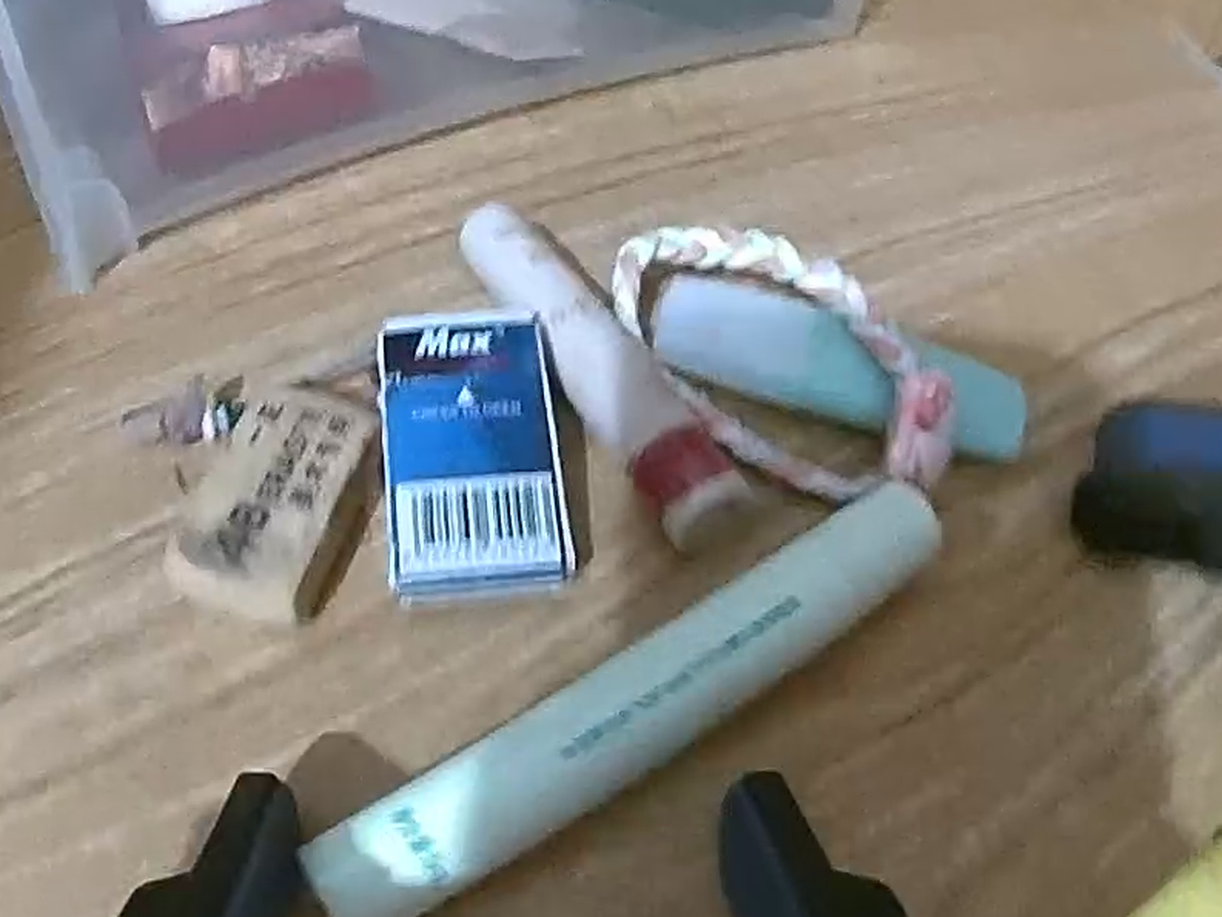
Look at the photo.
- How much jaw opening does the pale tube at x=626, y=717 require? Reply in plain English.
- I'd put it at 0.015 m.
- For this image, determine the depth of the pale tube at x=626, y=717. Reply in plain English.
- It's 0.120 m away.
